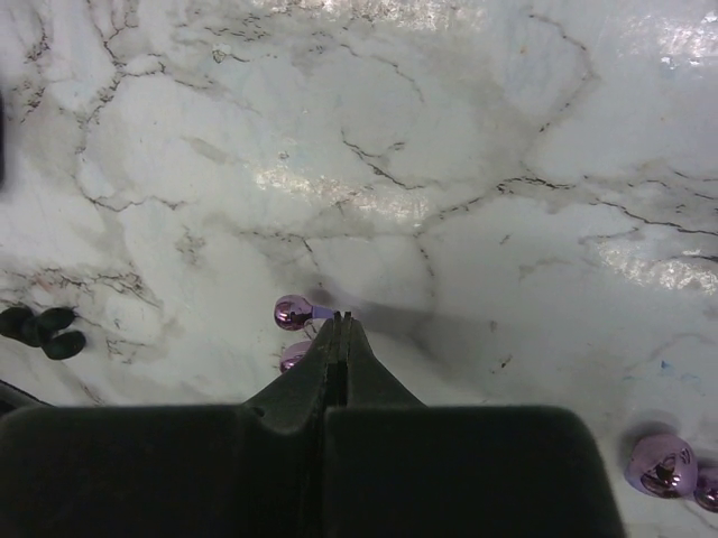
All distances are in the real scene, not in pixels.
distance from pixel <330, 61> to pixel <153, 47> is roughly 67 millimeters
Of the two, pixel <448, 145> and pixel <83, 64>, the one nearest the camera is pixel <448, 145>.
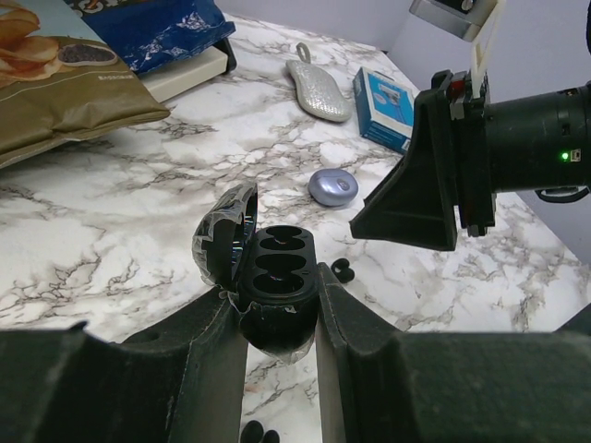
distance from pixel <256, 325> to pixel <530, 86> is roughly 785 millimeters
Of the two, pixel <256, 325> and pixel <102, 130>, the one nearest the camera is pixel <256, 325>.
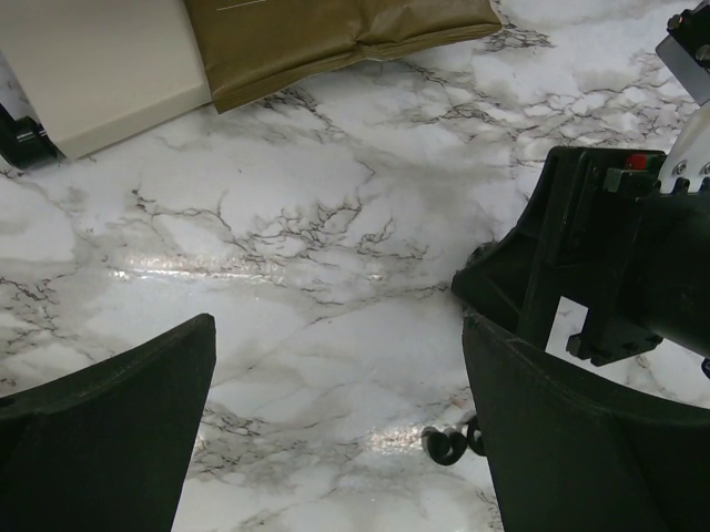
distance from pixel <460, 200> to pixel <415, 325> is roughly 98 millimeters
Of the two, pixel <31, 62> and pixel <460, 200>, the one nearest the camera is pixel <31, 62>.
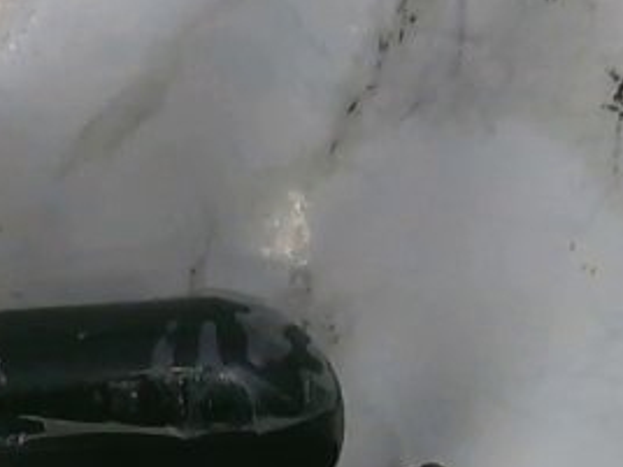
distance from pixel <373, 47> to pixel <593, 29> is roughly 32 millimeters
